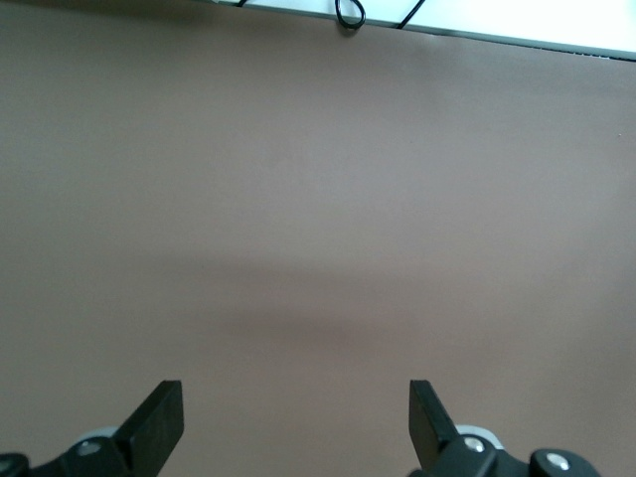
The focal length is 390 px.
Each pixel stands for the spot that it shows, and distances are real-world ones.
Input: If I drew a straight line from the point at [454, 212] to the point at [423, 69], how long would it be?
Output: 0.208 meters
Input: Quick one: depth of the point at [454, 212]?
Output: 0.556 meters
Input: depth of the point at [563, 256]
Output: 0.563 meters
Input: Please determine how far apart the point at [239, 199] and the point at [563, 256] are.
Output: 0.481 meters
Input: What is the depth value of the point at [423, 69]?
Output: 0.542 meters
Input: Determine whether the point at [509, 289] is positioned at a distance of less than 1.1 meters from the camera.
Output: yes
